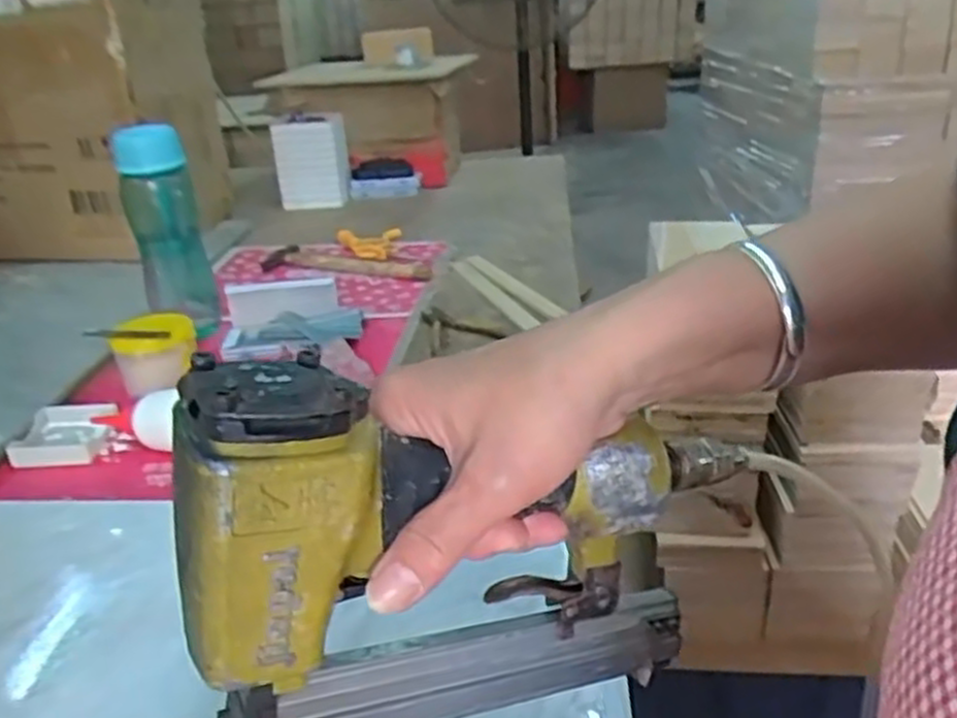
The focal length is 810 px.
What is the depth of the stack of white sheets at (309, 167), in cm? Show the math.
Endpoints: (308, 115), (308, 210)
Real size: about 16.8 cm
Size in pixels = 210 - 115 = 95 px
Distance from the camera = focal length * real size / size in pixels = 810 * 16.8 / 95 = 143.2 cm
